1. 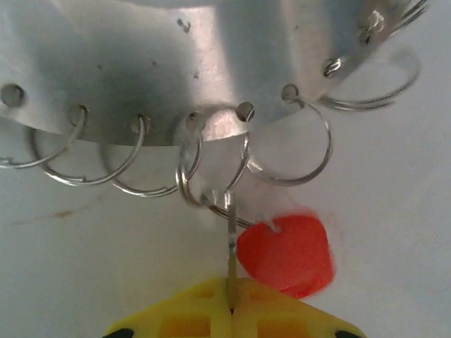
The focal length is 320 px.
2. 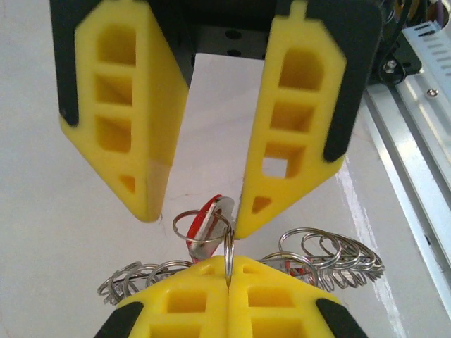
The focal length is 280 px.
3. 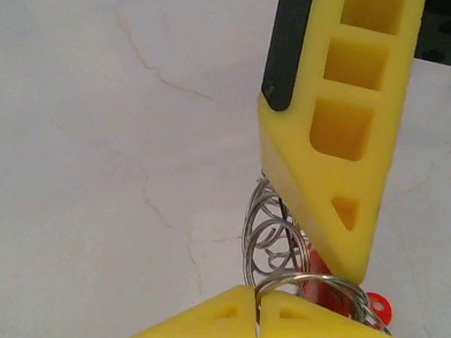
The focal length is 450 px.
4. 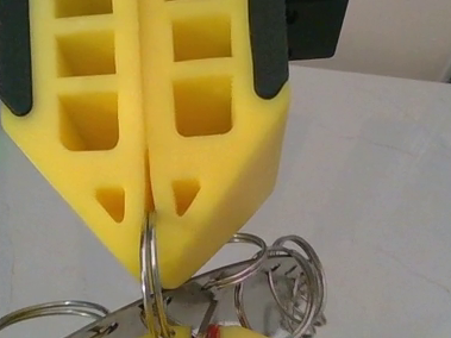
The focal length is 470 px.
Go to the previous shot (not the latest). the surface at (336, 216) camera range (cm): 8.4
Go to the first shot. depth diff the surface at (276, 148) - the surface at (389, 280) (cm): -3.2
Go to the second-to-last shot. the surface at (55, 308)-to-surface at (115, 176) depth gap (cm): 5.0
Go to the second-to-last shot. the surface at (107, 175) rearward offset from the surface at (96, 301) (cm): 5.6
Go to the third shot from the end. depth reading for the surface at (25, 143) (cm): 34.3
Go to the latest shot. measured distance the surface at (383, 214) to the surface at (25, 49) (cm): 43.8
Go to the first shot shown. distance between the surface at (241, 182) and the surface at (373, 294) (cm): 7.5
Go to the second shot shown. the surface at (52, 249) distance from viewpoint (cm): 27.6
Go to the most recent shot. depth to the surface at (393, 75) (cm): 82.5
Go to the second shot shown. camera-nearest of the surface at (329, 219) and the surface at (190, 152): surface at (329, 219)
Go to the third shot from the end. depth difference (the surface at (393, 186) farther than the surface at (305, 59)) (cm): 18.3
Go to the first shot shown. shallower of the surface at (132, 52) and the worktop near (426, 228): surface at (132, 52)
